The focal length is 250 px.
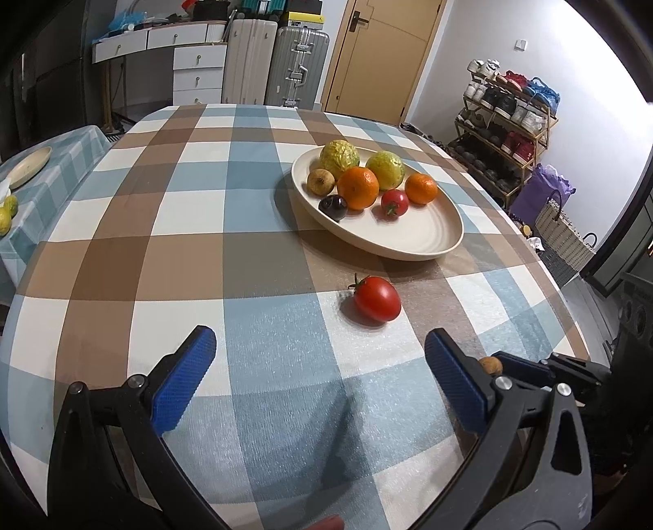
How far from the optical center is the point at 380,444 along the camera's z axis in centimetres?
11.2

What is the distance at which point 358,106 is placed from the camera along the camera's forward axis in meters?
2.102

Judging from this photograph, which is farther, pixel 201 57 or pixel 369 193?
pixel 201 57

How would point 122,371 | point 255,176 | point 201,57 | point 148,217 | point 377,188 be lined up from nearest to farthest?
point 122,371
point 148,217
point 377,188
point 255,176
point 201,57

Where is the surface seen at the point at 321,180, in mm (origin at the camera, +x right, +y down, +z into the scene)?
(2, -74, 239)

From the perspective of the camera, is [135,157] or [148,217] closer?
[148,217]

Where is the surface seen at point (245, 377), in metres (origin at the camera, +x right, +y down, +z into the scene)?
(-0.042, 0.069, 0.127)

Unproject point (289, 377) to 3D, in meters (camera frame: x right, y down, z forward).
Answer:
(-0.017, 0.071, 0.133)

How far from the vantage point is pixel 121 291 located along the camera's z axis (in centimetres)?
13.6

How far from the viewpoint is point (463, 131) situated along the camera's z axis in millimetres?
1581

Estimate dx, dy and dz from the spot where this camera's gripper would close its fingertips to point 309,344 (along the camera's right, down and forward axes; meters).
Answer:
(-0.006, 0.021, 0.020)

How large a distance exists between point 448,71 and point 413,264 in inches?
97.73

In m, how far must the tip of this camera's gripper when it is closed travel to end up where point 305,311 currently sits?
0.037

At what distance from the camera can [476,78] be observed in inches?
46.69

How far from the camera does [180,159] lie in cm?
26.2

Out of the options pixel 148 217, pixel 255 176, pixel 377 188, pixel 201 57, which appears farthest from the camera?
pixel 201 57

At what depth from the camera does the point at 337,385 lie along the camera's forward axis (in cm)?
13.5

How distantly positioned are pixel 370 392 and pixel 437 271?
139 mm

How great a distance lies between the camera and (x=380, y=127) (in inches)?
20.73

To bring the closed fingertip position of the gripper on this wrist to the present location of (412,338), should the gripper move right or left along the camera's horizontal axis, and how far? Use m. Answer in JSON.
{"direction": "right", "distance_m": 0.068}

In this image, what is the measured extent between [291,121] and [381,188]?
0.252m

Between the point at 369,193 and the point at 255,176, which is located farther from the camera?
the point at 255,176

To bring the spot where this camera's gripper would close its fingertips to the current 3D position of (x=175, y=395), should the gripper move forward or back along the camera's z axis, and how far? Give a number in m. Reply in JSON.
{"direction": "back", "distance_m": 0.064}

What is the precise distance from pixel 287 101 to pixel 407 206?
159.1 cm

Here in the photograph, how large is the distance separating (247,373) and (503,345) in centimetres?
22.1

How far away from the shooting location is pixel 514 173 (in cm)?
122.0

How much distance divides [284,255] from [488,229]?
0.311 m
